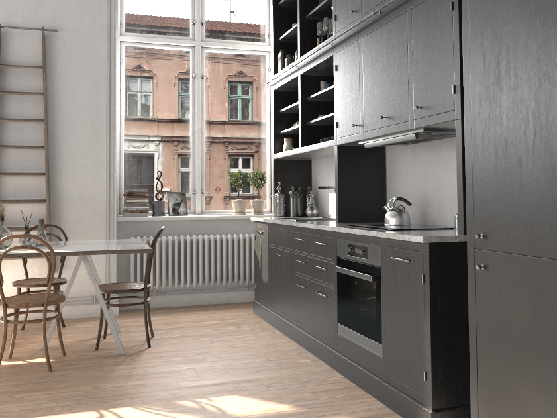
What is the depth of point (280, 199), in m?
5.792
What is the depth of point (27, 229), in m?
4.494
